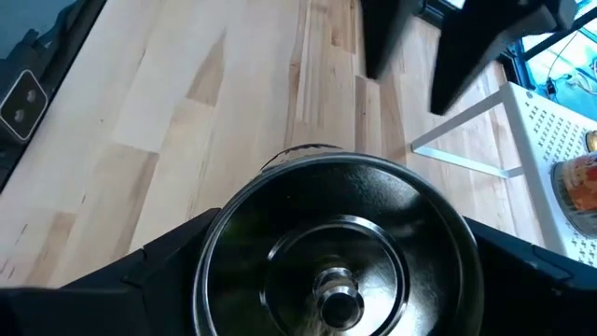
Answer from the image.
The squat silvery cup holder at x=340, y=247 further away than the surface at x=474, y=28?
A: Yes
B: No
B
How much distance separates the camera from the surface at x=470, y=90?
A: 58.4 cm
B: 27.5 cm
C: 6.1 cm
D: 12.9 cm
A
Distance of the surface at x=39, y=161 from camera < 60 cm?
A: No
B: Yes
B
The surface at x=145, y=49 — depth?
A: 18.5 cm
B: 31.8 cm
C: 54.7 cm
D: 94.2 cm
B
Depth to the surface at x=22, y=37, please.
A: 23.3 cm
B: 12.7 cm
A
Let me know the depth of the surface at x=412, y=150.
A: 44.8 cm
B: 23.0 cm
A
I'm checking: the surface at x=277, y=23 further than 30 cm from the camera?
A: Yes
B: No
A
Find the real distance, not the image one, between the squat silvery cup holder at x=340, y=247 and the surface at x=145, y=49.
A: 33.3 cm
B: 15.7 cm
A
